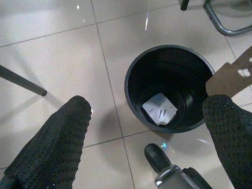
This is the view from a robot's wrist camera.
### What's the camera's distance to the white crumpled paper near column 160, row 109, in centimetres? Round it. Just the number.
68

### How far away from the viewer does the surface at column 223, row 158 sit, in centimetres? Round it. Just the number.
8

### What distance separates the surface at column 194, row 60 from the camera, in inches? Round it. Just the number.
20

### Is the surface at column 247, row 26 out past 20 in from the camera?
Yes

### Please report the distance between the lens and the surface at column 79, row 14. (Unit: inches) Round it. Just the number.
34

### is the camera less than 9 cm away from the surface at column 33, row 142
Yes

